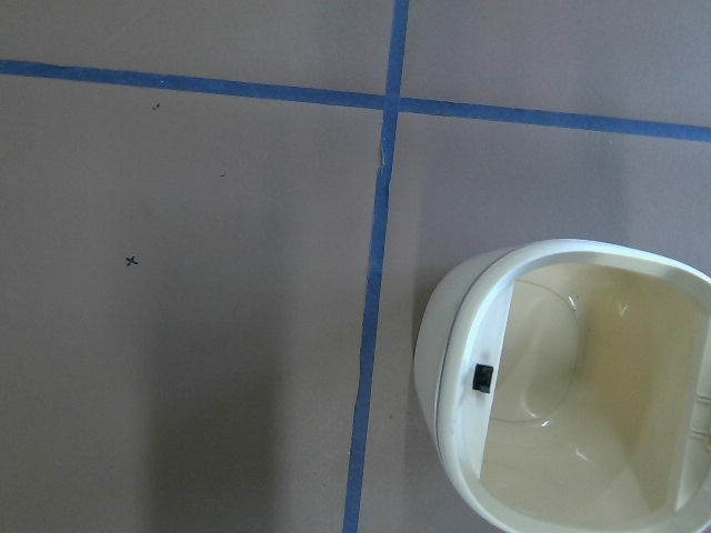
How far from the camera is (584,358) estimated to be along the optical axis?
34.8 cm

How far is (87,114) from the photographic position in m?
0.348

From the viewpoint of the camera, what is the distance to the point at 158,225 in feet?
1.150

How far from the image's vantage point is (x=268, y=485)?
354 mm

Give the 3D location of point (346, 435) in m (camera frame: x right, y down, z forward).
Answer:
(-0.008, 0.118, 0.355)

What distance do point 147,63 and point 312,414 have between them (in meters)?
0.265

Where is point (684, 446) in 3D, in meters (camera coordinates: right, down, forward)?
(0.158, 0.088, 0.246)

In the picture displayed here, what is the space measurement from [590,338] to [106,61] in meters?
0.378

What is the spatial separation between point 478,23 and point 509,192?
118mm

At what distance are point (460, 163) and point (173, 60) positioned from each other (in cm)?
20.8

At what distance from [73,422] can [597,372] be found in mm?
354

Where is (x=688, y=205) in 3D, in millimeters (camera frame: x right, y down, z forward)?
(232, -41, 359)

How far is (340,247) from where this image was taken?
0.354 metres

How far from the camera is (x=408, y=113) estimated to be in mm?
354

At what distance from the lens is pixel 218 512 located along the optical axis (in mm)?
353

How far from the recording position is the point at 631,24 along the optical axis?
0.357 metres

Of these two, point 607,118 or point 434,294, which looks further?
point 607,118

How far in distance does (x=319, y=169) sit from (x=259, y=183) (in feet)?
0.139

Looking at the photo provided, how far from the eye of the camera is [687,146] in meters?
0.359
